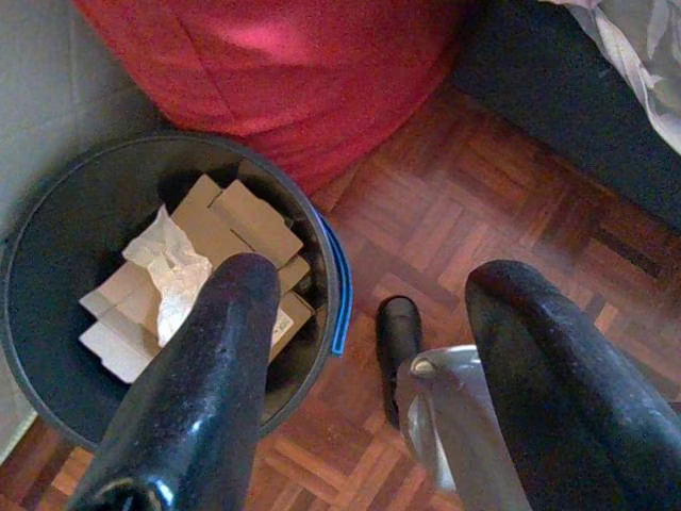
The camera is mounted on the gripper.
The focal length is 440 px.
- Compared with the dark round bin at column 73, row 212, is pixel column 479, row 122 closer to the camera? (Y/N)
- N
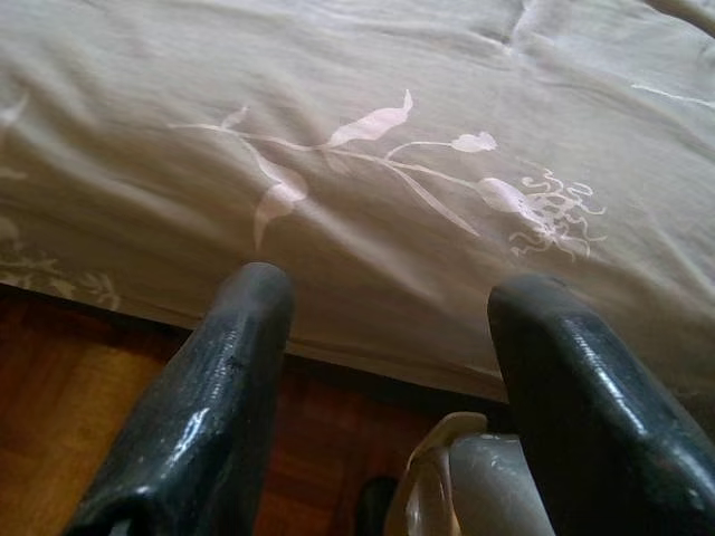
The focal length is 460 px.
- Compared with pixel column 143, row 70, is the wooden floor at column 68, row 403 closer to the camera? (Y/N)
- N
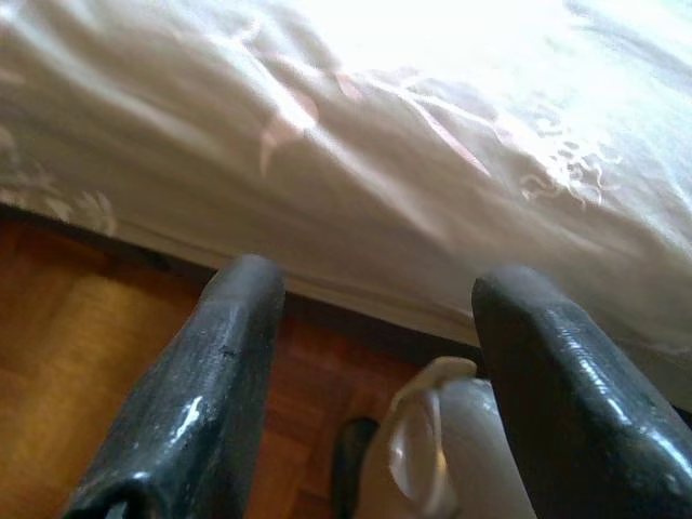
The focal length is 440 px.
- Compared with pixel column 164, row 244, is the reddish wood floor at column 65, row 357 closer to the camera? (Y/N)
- N
